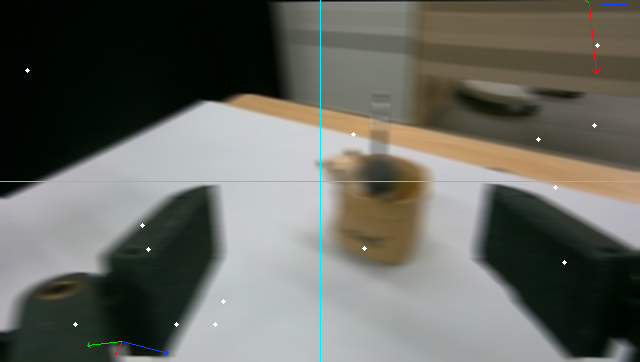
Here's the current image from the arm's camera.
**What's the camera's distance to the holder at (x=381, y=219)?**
26.4 cm

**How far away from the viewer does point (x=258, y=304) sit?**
28.1 cm

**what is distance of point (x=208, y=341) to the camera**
25.8 cm

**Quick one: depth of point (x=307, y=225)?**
35.3 cm

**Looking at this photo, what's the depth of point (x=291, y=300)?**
28.0 cm

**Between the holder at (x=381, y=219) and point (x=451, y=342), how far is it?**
10.2 cm

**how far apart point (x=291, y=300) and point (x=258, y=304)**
2.9 cm

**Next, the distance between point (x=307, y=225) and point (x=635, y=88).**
136.8 cm

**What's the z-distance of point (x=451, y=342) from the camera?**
23.7 cm

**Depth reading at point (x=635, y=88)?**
110.7 cm

